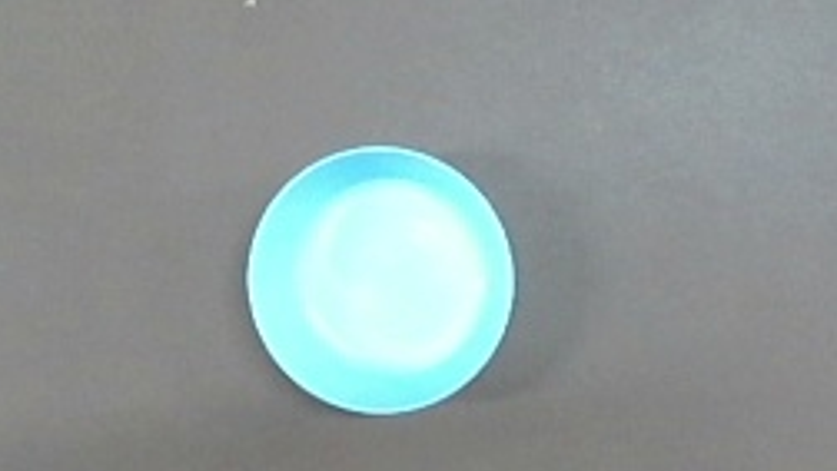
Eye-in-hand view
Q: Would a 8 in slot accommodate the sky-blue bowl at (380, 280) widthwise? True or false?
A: true
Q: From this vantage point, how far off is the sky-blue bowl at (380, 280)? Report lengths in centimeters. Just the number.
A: 59.8
